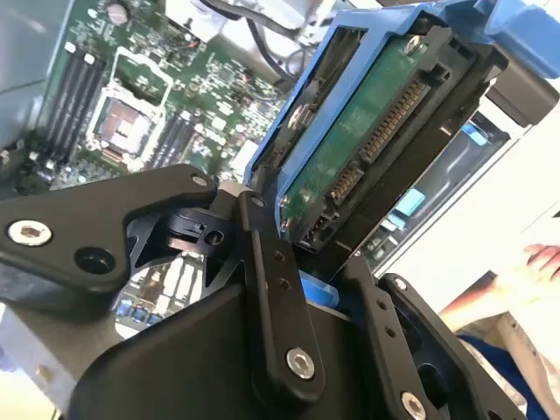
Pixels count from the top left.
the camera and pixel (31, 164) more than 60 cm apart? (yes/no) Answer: no
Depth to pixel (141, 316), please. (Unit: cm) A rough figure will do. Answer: 42 cm
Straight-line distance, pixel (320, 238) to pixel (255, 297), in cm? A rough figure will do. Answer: 4 cm
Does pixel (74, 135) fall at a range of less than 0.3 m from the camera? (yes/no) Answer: no
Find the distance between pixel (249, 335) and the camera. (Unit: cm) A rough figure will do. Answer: 7 cm
